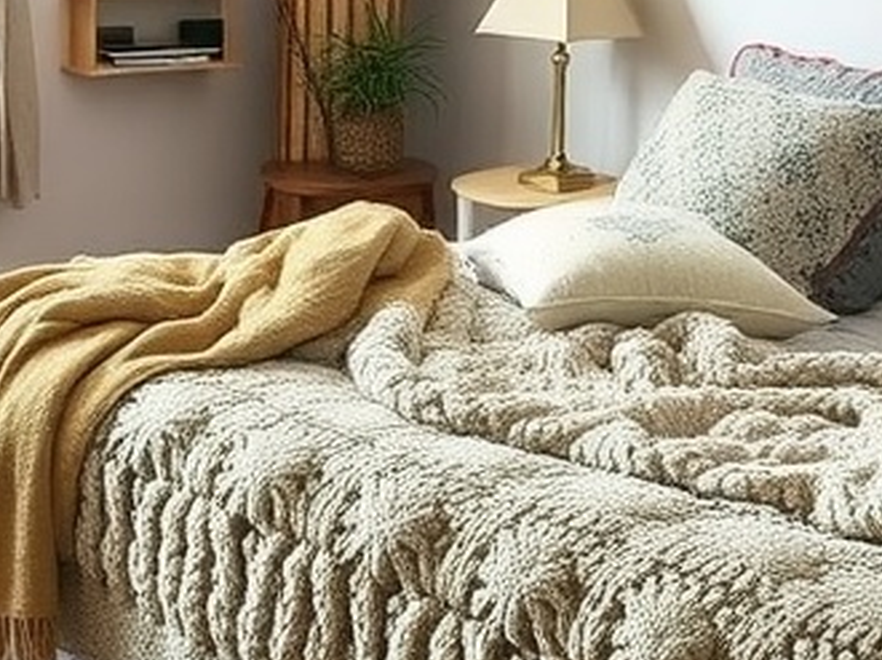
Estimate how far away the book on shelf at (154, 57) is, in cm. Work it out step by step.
Endpoints: (98, 59), (224, 55)
Actual size: about 27.7 cm
Size in pixels = sqrt((224 - 98)^2 + (59 - 55)^2) = 126 px
Focal length: about 2200 px
Distance from the camera = focal length * actual size / size in pixels = 2200 * 27.7 / 126 = 483.7 cm
